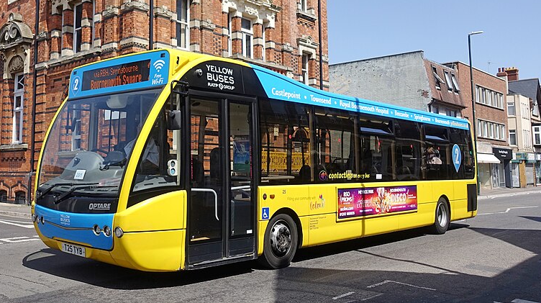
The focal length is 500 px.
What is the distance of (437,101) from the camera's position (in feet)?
123

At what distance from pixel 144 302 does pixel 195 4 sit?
17.2m

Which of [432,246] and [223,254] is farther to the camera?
[432,246]

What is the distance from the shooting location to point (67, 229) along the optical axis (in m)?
6.58

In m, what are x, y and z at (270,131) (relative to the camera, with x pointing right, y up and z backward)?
(0.01, 0.33, -8.10)

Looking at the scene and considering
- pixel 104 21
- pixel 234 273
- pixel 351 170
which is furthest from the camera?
pixel 104 21

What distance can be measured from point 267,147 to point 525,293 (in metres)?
4.11

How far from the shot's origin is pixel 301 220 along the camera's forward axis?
850 cm

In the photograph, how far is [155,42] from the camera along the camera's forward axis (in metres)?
19.4

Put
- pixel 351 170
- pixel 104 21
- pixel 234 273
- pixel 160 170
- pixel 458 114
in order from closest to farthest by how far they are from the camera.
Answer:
pixel 160 170
pixel 234 273
pixel 351 170
pixel 104 21
pixel 458 114

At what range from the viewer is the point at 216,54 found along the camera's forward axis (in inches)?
859

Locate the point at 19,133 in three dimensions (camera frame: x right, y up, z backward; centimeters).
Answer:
(-1231, 88, -2446)

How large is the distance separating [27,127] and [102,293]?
1929 cm

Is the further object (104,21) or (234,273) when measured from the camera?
(104,21)

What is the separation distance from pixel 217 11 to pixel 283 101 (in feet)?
48.1

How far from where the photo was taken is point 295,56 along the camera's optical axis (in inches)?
1014

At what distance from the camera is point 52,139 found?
747 cm

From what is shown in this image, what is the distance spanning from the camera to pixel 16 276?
7377mm

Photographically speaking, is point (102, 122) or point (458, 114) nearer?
point (102, 122)

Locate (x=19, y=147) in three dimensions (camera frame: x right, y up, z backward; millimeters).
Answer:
(-11718, 168, -23293)

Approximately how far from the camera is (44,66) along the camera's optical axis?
22138mm

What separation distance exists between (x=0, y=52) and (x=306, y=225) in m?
22.7

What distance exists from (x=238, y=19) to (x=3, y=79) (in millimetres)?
12185
